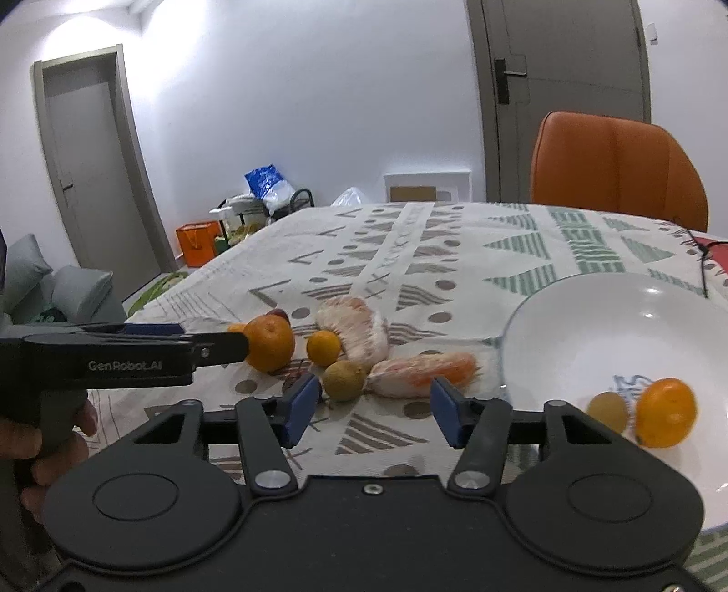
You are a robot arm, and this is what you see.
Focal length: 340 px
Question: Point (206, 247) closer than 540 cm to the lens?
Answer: Yes

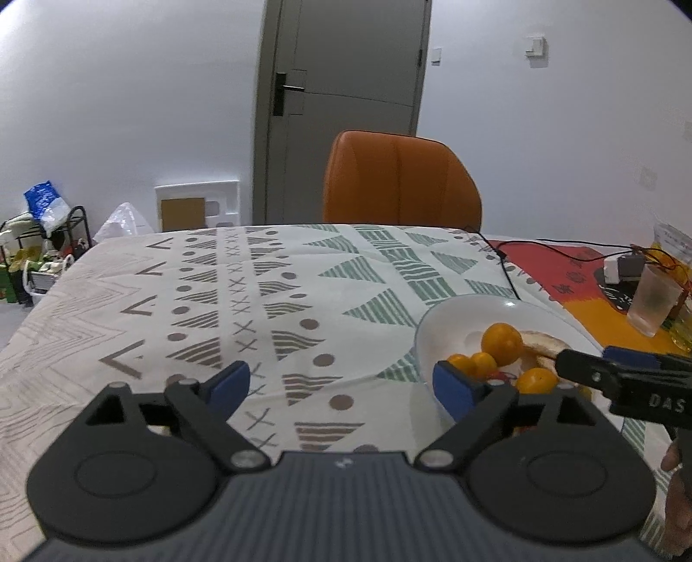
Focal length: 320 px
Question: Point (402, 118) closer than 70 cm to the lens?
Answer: No

